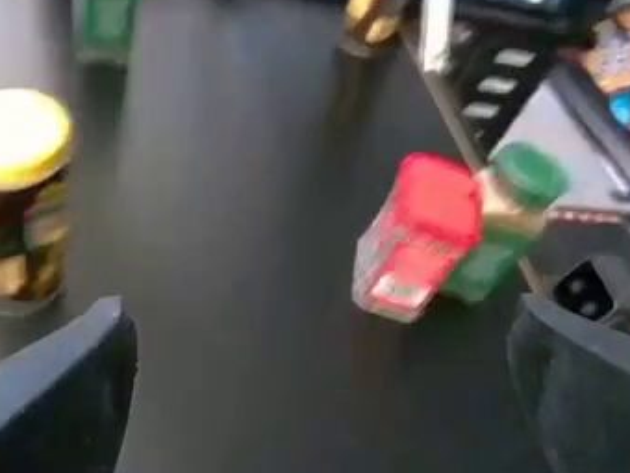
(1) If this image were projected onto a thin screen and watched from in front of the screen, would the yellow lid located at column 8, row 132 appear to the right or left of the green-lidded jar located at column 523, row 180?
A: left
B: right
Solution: A: left
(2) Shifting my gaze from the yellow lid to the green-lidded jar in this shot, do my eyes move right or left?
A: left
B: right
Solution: B: right
